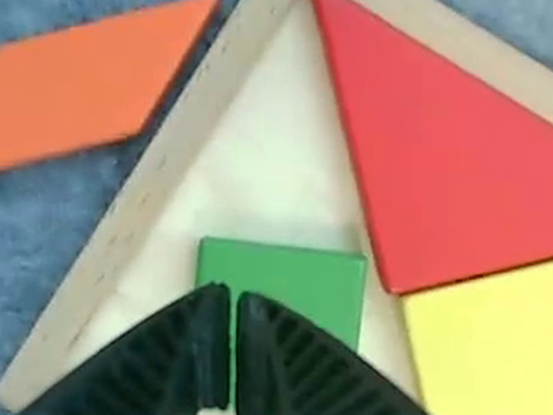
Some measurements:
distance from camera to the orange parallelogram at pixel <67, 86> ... 16cm
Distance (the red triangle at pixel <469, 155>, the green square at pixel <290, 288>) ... 5cm
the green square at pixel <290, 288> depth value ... 16cm
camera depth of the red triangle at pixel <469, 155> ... 16cm
